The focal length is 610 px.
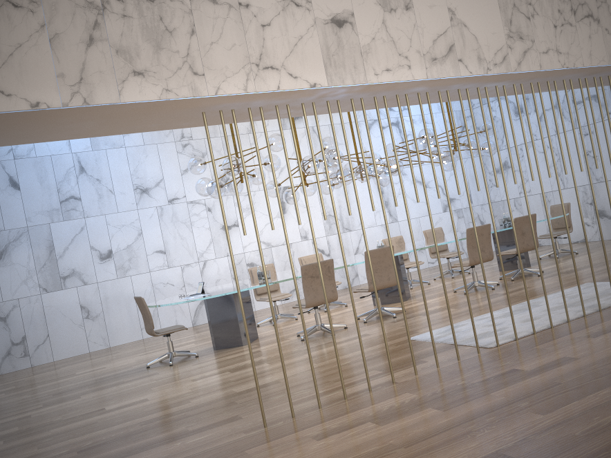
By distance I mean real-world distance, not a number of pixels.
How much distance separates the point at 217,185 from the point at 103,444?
238 cm

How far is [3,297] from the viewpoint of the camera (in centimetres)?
1087

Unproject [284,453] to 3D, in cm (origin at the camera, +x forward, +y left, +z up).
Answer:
(401, 14, -147)

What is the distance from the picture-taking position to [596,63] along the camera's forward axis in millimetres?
6286

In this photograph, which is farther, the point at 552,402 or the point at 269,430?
the point at 269,430

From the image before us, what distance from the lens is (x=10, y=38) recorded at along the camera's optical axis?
389 cm

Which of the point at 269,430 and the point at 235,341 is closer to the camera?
the point at 269,430

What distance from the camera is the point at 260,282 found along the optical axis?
28.4 feet

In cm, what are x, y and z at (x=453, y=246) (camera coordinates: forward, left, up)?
(1535, -371, -43)

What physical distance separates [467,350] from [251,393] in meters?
2.10

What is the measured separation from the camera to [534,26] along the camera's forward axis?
595cm

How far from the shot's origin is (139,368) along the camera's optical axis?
8.52 m

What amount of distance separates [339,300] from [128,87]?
27.2ft

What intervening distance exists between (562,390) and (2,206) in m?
10.0

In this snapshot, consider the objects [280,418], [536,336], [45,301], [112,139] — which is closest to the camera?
[280,418]

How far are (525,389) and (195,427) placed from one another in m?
2.60

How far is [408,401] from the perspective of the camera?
4.59 metres

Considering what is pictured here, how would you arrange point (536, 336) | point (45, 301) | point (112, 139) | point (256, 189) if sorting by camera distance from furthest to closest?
point (256, 189)
point (112, 139)
point (45, 301)
point (536, 336)

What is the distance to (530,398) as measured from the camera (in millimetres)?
4126

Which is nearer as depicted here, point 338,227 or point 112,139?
point 338,227

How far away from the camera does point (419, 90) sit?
574cm

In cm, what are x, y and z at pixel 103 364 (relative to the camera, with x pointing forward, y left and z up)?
(959, 317, -212)

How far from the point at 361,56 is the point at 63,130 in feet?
7.90
